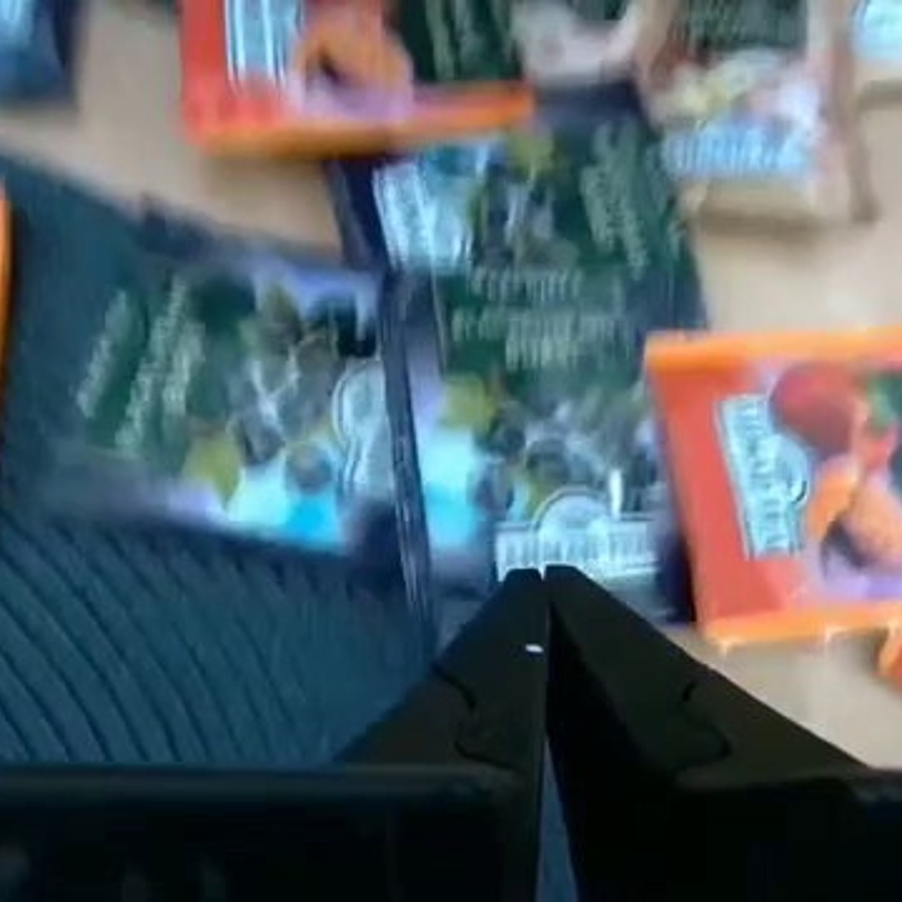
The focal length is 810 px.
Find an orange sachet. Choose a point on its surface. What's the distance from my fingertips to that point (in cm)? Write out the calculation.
Where the fingertips would meet: at (549, 600), depth ≈ 11.0 cm
Orange sachet: at (858, 517), depth ≈ 16.2 cm
Forward = object depth − fingertip depth = 16.2 − 11.0 = 5.2 cm
Right of the fingertips ≈ 6.7 cm
Down from the fingertips ≈ -0.7 cm
Total distance = √(forward² + right² + down²) = √(5.2² + 6.7² + (-0.7)²) = 8.5 cm
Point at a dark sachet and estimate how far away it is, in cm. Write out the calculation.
Location: (229, 439)
Edge pixels: (83, 358), (385, 406)
Apparent size = √((385 − 83)² + (406 − 358)²) = 306 px
Physical size ≈ 6.0 cm
Distance = focal length × physical size ÷ apparent size = 810 × 6.0 ÷ 306 = 15.9 cm
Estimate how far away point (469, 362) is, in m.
0.159
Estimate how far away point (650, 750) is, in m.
0.064
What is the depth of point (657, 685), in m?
0.069
